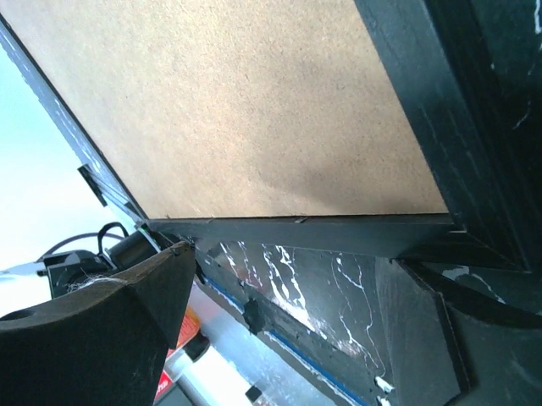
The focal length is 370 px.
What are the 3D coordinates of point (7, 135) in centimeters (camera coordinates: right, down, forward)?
(-43.6, -11.2, 64.4)

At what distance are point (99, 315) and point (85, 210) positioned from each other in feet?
2.492

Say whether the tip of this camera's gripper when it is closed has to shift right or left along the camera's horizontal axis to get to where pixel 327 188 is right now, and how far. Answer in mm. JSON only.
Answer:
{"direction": "right", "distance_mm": 18}

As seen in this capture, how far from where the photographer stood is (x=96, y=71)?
0.935 ft

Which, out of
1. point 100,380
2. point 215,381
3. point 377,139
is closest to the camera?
point 100,380

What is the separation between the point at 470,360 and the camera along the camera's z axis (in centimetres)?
6.4

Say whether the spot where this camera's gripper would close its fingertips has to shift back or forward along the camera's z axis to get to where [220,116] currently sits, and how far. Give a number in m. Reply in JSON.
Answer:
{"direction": "forward", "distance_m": 0.031}

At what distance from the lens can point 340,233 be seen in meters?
0.152

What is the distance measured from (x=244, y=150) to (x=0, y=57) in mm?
632

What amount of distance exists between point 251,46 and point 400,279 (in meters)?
0.094

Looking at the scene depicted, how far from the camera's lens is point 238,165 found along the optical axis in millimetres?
198

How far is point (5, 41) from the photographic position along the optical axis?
0.542m

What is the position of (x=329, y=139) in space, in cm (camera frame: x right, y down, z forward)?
(2.1, -2.2, 12.9)

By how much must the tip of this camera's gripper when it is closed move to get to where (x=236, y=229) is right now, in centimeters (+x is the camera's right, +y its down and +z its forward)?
(-2.7, -0.1, 10.4)

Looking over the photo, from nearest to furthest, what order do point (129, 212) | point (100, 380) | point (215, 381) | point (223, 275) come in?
1. point (100, 380)
2. point (223, 275)
3. point (129, 212)
4. point (215, 381)

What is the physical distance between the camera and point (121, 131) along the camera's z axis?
1.112 feet

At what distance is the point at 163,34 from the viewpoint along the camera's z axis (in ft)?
0.564

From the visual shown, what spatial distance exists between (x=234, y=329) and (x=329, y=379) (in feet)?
0.792

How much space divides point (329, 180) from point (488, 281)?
0.066 meters

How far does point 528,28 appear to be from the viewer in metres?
0.068

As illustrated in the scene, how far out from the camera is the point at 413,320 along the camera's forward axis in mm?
96

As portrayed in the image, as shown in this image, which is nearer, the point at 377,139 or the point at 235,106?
the point at 377,139

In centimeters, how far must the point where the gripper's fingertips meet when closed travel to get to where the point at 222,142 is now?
7.4

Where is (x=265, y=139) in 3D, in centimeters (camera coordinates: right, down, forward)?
(-0.2, -2.8, 16.1)

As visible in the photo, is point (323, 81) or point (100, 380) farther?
point (323, 81)

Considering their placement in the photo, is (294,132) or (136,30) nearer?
(294,132)

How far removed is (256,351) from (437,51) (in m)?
0.493
